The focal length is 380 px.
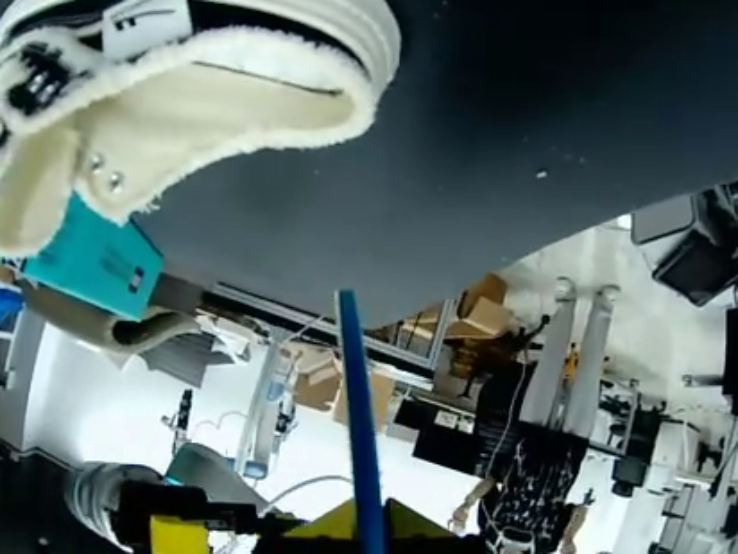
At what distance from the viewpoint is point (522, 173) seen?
203 millimetres

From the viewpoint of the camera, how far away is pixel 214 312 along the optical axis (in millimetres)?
1442

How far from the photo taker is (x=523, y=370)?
242.9 cm

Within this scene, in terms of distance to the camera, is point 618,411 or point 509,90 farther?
point 618,411

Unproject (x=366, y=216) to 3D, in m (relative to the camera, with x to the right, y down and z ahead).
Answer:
(-0.002, -0.053, 0.323)

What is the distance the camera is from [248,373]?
10.553ft

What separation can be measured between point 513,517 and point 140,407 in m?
3.17

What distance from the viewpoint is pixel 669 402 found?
2567mm

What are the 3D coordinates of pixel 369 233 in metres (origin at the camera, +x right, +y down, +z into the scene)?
(0.001, -0.041, 0.355)

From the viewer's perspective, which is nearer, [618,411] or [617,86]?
[617,86]

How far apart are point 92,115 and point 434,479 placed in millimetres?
3552

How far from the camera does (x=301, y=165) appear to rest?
0.28 m

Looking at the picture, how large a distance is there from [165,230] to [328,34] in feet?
1.70

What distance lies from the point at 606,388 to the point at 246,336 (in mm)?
2760

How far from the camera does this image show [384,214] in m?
0.31

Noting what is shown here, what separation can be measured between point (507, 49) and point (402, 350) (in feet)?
4.51

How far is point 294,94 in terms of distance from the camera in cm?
17.6

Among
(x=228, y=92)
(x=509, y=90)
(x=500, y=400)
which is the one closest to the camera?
(x=509, y=90)

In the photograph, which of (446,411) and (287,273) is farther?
(446,411)

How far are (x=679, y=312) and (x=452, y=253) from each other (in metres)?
1.90

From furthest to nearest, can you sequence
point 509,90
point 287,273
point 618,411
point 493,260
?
point 618,411 → point 287,273 → point 493,260 → point 509,90

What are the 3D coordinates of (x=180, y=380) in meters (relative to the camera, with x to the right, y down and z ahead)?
(-1.718, 0.871, 2.999)

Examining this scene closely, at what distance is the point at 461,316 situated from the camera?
190.1cm
